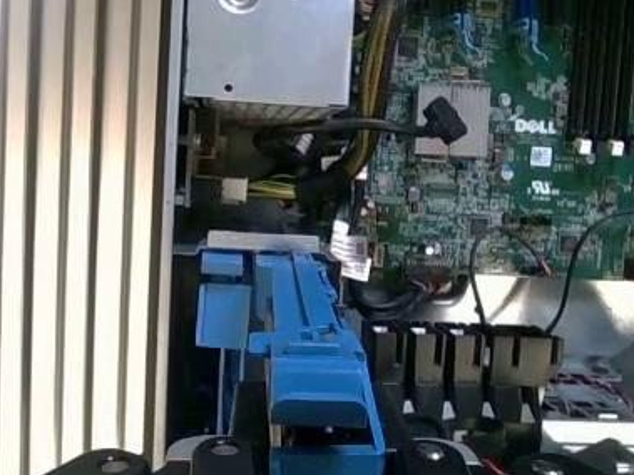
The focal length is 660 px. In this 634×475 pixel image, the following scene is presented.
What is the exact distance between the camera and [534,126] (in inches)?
16.41

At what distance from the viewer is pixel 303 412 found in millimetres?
118

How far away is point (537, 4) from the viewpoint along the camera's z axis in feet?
1.325

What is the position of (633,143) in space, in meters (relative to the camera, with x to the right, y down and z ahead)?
(0.197, -0.059, 0.426)

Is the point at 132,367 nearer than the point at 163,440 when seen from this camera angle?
No

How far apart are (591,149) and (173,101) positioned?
275 mm

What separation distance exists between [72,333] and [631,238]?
362 millimetres

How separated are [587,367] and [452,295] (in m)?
0.104

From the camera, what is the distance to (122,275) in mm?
414

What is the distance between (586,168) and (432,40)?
126mm

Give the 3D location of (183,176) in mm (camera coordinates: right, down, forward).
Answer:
(-56, -25, 269)

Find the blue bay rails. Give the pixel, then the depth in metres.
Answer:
(238,298), 0.265 metres

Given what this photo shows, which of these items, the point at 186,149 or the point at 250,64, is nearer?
the point at 250,64

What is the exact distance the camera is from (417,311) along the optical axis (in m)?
0.425

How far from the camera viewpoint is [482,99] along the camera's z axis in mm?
402

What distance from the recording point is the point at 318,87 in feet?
0.817

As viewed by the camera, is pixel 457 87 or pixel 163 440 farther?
pixel 457 87

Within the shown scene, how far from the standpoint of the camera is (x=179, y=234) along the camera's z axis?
282 millimetres
